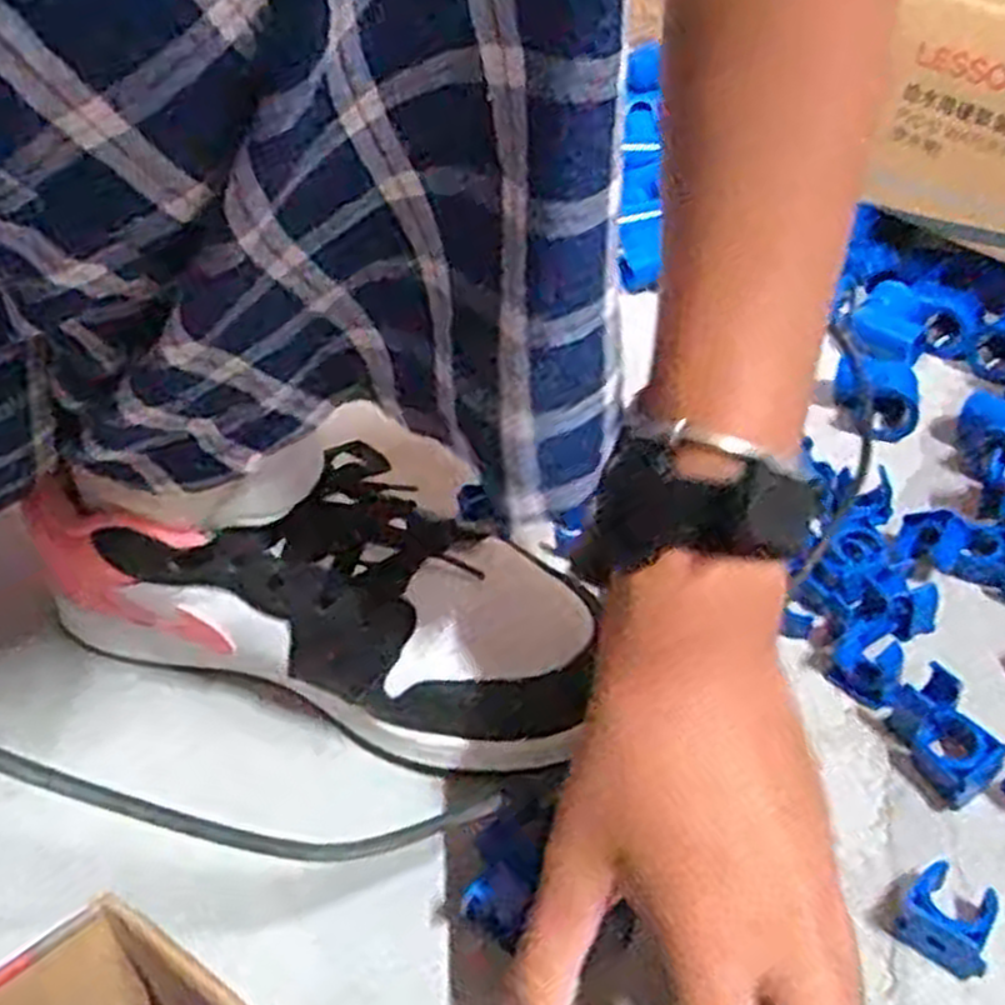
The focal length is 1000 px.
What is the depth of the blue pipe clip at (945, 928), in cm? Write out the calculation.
Edge pixels: (890, 905), (986, 963)
True size ~ 3.7 cm
Size in the image = sqrt((986 - 890)**2 + (963 - 905)**2) = 112 px
Depth = focal length * true size / size in the image = 1000 * 3.7 / 112 = 33.0 cm
